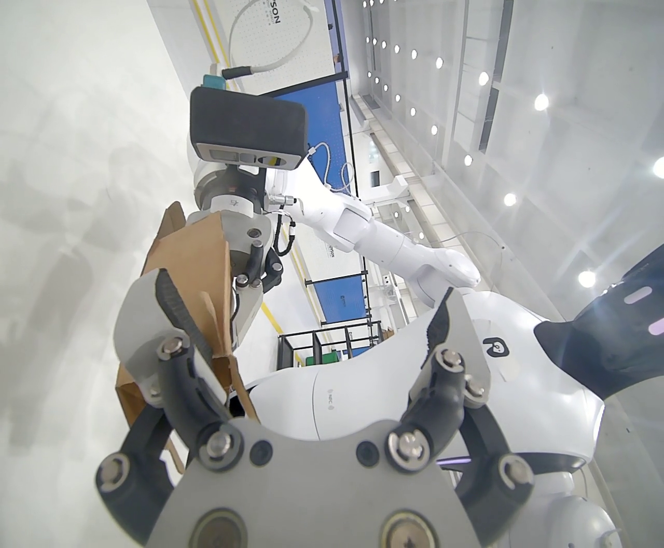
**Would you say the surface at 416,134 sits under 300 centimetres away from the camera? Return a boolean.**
false

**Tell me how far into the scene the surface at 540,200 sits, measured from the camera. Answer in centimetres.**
314 centimetres

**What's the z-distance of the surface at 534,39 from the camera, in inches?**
102 inches

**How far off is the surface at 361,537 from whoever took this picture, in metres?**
0.04 metres

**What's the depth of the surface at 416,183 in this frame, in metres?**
5.58 metres

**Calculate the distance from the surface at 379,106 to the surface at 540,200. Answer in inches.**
186 inches

